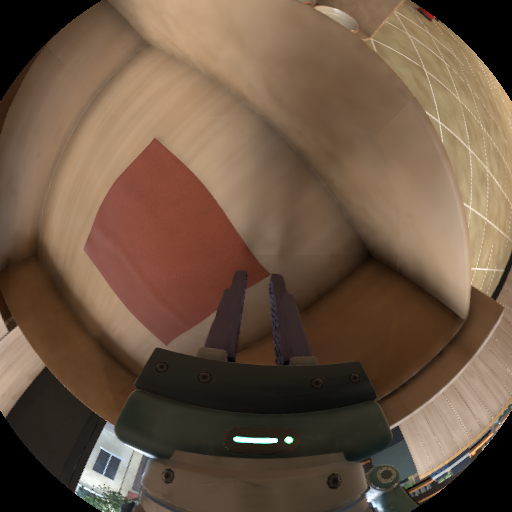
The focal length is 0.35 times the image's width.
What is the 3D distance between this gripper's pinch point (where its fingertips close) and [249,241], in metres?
0.040

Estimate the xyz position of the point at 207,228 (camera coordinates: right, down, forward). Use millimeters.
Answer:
(-49, -28, 175)

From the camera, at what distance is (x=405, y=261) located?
10.7cm

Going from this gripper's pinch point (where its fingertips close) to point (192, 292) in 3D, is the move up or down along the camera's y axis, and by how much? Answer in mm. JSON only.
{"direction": "down", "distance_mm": 20}

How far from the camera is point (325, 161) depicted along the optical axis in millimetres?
120

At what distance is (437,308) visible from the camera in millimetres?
77

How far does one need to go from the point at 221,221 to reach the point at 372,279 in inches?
6.42

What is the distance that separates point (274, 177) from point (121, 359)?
0.426m

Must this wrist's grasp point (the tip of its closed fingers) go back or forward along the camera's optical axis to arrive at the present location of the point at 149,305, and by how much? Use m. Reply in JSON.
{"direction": "forward", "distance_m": 0.040}

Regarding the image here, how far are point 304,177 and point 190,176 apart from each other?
0.366ft

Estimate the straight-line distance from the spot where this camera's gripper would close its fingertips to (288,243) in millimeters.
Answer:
48

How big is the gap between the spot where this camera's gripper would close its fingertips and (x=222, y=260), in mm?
45

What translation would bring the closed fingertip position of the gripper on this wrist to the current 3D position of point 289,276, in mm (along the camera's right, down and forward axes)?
(34, -1, 23)

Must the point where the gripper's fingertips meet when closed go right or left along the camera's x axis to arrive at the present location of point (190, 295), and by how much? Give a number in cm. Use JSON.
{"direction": "left", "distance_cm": 7.9}

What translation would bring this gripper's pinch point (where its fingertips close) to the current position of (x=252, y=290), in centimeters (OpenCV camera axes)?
(-0.6, 1.5, 2.9)

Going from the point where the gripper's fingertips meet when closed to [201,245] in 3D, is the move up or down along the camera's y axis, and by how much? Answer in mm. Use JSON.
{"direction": "up", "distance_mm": 33}

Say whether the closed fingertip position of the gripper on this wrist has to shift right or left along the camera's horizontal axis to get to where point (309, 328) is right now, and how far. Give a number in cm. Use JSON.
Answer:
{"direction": "right", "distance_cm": 5.4}

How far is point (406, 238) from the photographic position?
3.49 inches

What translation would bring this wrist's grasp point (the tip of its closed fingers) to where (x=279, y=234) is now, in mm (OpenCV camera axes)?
(21, -44, 9)

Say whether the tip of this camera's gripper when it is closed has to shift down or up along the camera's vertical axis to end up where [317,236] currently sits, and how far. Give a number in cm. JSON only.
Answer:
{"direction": "up", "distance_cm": 4.2}
